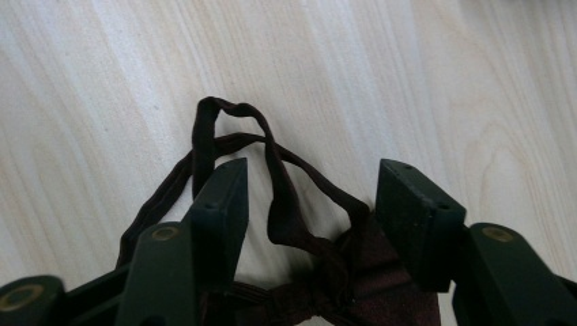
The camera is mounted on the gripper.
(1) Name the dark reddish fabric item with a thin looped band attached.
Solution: A bow tie
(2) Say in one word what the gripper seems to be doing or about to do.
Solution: Grasping
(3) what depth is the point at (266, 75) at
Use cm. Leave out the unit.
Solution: 13.1
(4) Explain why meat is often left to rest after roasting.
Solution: Resting lets the juices settle back through the meat, so less runs out when it is cut.
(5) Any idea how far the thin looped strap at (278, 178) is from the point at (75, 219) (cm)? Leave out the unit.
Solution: 8.9
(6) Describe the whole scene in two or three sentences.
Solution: A dark maroon bow tie with a thin looped strap lies on a pale surface with a wood-grain look. Two dark gripper fingers reach in from the bottom of the view, one on either side of the fabric.
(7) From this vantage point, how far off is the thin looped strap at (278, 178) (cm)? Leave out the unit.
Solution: 12.9
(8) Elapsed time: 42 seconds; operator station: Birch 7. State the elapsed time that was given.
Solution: The elapsed time is 42 seconds.
